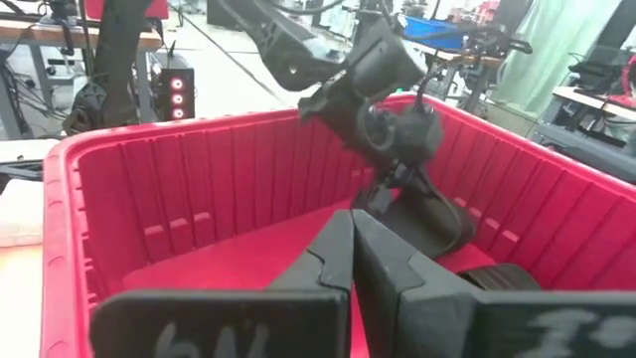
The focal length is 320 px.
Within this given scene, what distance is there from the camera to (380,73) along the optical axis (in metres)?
0.346

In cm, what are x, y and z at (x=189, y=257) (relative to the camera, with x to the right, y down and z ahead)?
(-18.6, 11.6, 46.8)

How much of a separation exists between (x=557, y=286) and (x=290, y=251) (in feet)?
1.304

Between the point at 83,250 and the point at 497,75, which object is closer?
the point at 83,250

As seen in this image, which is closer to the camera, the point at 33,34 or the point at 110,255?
the point at 110,255

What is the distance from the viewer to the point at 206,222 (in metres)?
0.464

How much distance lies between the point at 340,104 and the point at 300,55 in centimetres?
7.2

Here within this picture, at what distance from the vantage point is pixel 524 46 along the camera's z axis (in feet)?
11.060

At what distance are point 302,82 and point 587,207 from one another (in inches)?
15.95

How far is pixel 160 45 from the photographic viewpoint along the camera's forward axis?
158.6 centimetres

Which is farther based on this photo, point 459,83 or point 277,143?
point 459,83

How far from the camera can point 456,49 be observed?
3.208 metres

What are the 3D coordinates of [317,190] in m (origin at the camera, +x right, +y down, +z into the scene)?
(0.001, 0.023, 0.563)

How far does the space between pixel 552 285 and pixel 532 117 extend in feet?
15.814

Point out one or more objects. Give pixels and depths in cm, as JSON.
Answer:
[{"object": "slide", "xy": [427, 224], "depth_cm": 47.0}]

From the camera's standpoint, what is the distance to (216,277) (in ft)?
1.473

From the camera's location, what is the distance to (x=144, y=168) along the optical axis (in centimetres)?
37.7

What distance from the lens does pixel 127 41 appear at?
0.483 meters
